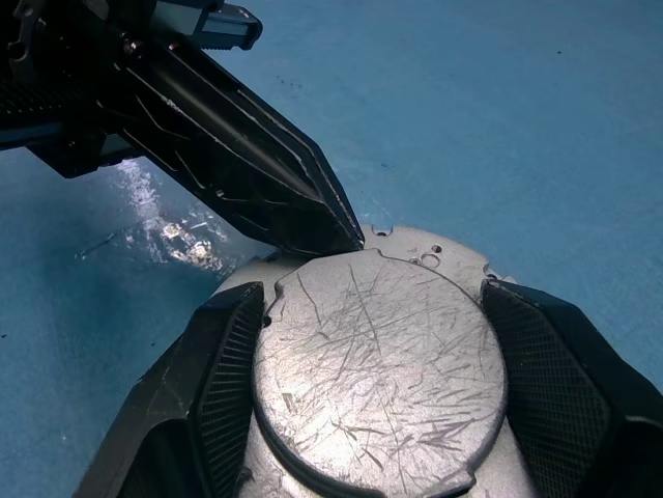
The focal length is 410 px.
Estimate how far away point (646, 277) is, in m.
0.152
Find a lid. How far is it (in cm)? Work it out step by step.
Pixel: (377, 363)
Endpoints: (254, 367), (506, 380)
Size in pixels = √((506 - 254)² + (380 - 367)²) = 252 px
Physical size ≈ 5.1 cm
Depth = focal length × physical size / size in pixels = 410 × 5.1 / 252 = 8.3 cm
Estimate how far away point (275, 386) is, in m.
0.081
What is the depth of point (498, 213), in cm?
17.2
